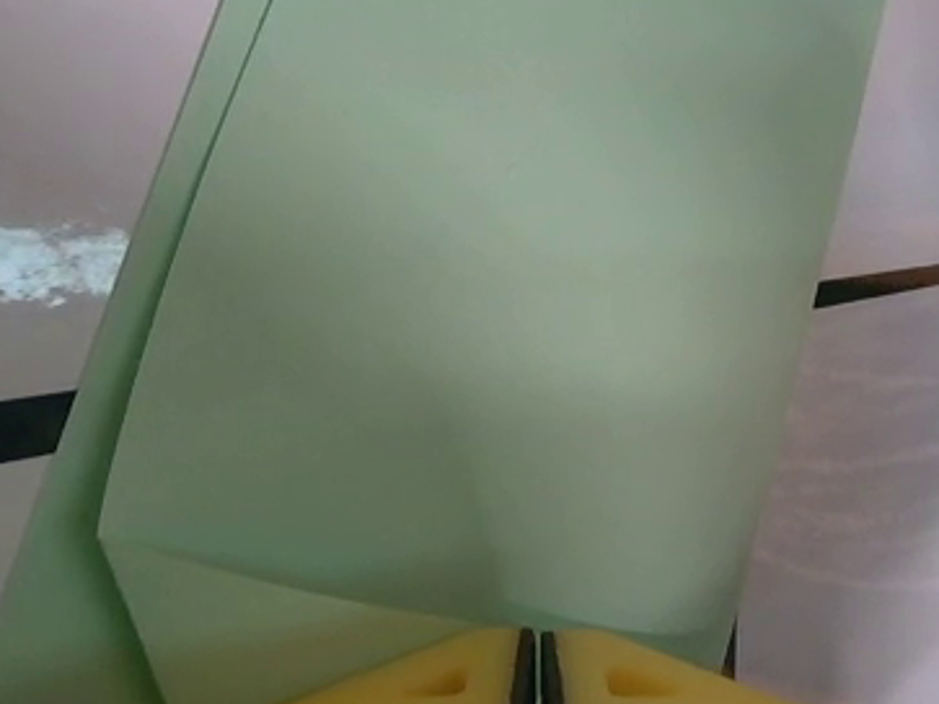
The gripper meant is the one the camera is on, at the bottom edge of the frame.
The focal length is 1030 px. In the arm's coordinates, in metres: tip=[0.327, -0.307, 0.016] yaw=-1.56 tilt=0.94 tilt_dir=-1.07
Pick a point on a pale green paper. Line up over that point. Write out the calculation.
Pale green paper: pixel (505, 249)
Spot straight below the gripper: (468, 651)
Gap right in the picture ~ 0.002 m
Gap up in the picture ~ 0.039 m
Picture right, in the arm's axes = (cos(yaw), sin(yaw)) = (cos(-1.56), sin(-1.56)) = (0.011, -1.000)
Picture up, in the arm's axes = (-sin(yaw), cos(yaw)) = (1.000, 0.011)
Move = gap right * picture right + gap up * picture up = 0.002 * (0.011, -1.000) + 0.039 * (1.000, 0.011) = (0.039, -0.002) m
New position = tip + move = (0.327, -0.307) + (0.039, -0.002) = (0.366, -0.309) m
Distance to move = sqrt(0.039**2 + (-0.002)**2) = 0.039 m
Lined up before moving (within 0.02 m)? 0.039 >= 0.02, so no
